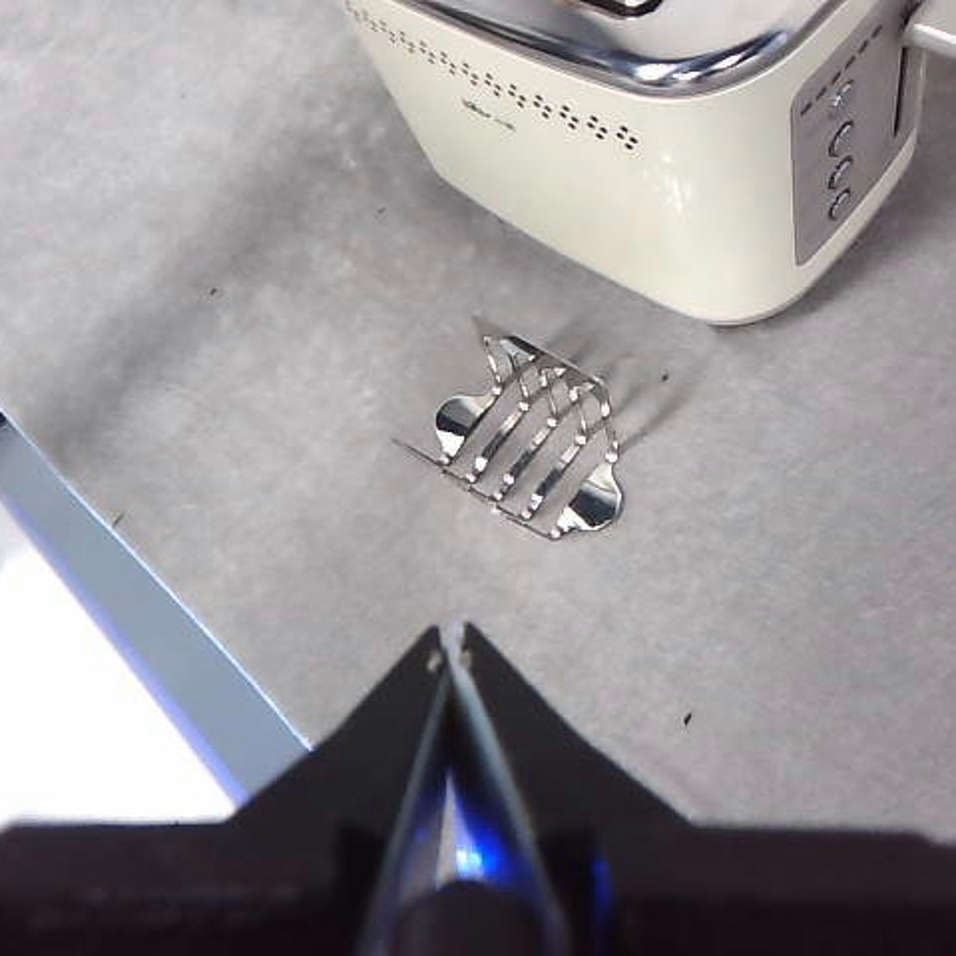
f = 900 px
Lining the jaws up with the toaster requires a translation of 87 millimeters right and 64 millimeters up.
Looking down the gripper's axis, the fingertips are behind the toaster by 229 millimeters.
